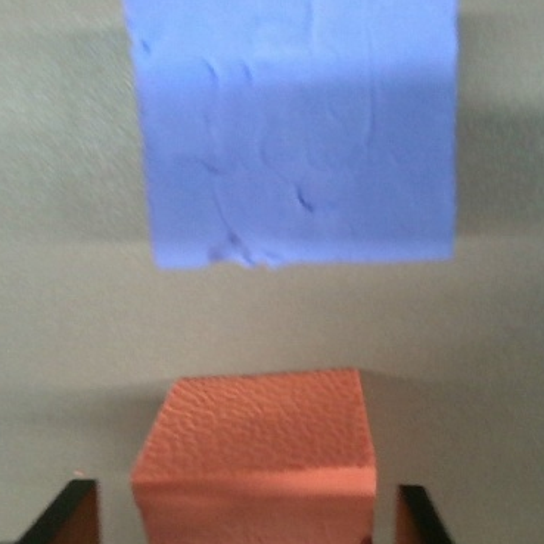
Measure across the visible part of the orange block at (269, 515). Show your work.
Real size ≈ 5.4 cm
Edge pixels: (143, 522), (373, 511)
Size in the image = √((373 - 143)² + (522 - 511)²) = 230 px
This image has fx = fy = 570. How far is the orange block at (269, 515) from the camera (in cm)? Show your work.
Distance = focal length · real size / size in the image = 570 · 5.4 / 230 = 13.4 cm
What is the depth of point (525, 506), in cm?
19.5
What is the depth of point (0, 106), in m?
0.165
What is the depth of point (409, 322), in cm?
17.8
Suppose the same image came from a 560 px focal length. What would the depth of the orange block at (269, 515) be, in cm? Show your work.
Distance = focal length · real size / size in the image = 560 · 5.4 / 230 = 13.1 cm
